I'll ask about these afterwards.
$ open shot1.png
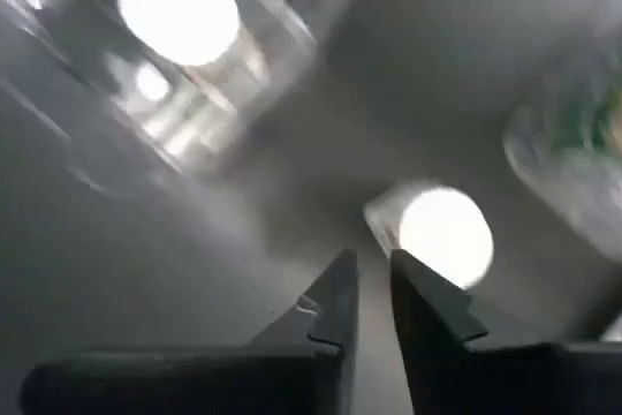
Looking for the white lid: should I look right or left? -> Left
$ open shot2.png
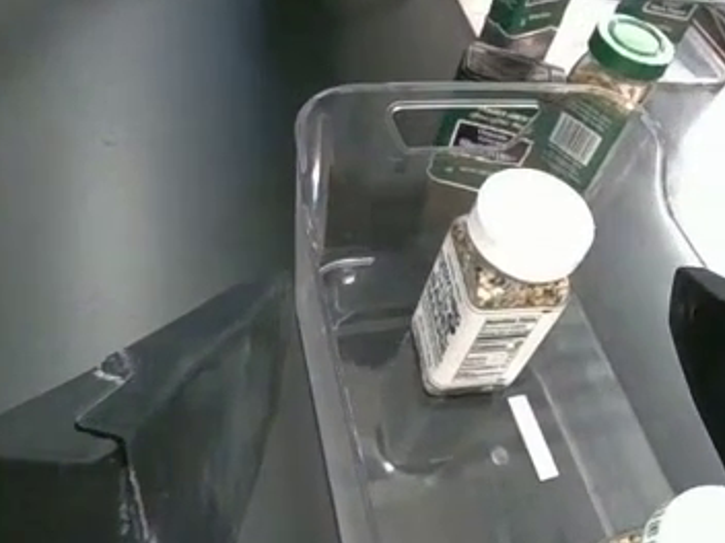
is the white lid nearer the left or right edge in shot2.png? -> Right
